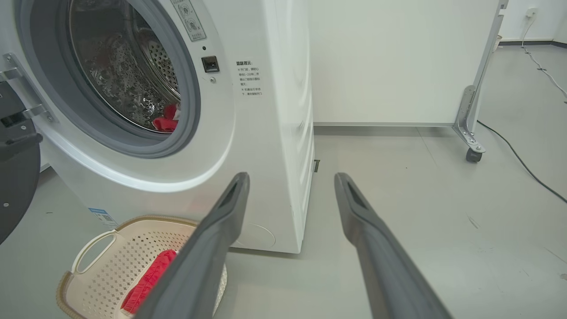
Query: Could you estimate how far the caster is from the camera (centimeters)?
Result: 73.6 centimetres from the camera.
